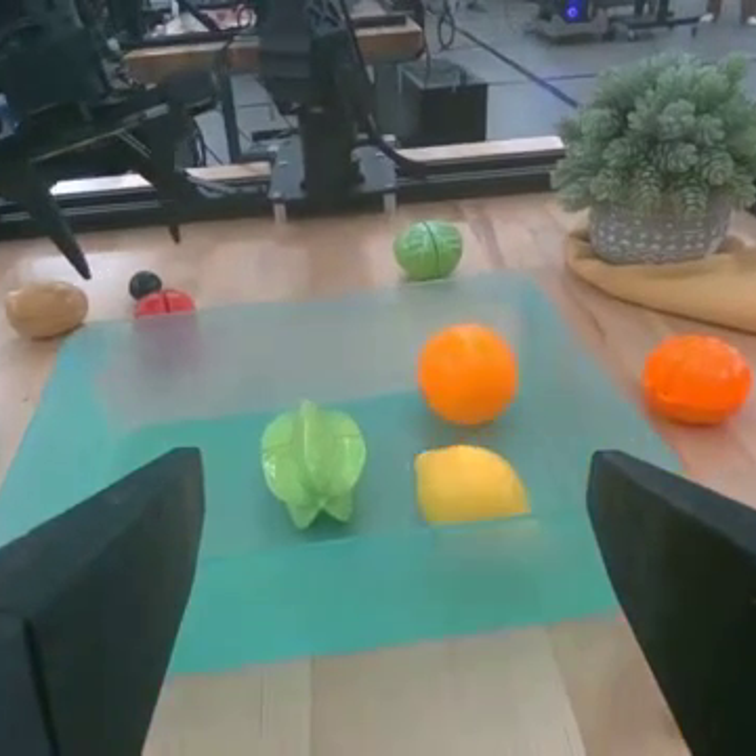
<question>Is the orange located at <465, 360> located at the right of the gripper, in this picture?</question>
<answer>yep</answer>
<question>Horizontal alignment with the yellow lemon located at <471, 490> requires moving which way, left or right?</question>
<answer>Right, I think.</answer>
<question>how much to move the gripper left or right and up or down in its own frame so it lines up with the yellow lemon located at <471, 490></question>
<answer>Move the gripper 4.5 cm right and 9.3 cm down.</answer>
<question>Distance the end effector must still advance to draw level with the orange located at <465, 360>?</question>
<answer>Around 23.8 cm forward.</answer>
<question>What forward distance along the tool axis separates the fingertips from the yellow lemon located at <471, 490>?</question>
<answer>16.0 cm along the approach axis.</answer>
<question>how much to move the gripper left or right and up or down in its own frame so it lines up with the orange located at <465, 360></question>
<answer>The alignment correction needed for the orange located at <465, 360> in the gripper's frame is 5.3 cm right and 6.2 cm down.</answer>
